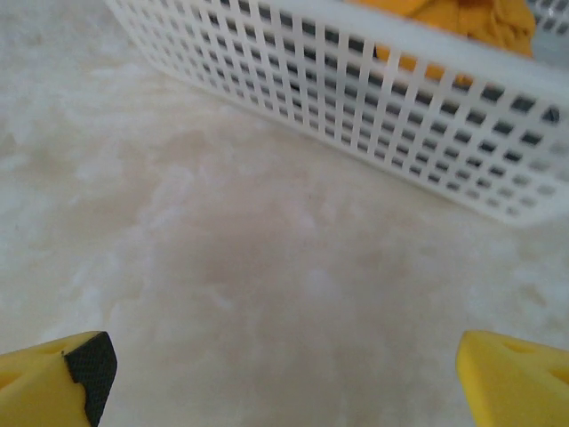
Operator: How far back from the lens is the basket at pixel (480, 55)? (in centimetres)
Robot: The basket at pixel (480, 55) sits about 10.5 centimetres away.
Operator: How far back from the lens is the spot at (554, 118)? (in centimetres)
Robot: The spot at (554, 118) sits about 11.7 centimetres away.
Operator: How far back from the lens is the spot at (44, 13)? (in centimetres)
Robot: The spot at (44, 13) sits about 30.4 centimetres away.
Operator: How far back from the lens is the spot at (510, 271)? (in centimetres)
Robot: The spot at (510, 271) sits about 18.3 centimetres away.
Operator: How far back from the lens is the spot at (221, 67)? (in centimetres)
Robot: The spot at (221, 67) sits about 20.3 centimetres away.
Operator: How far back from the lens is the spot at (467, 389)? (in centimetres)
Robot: The spot at (467, 389) sits about 9.1 centimetres away.
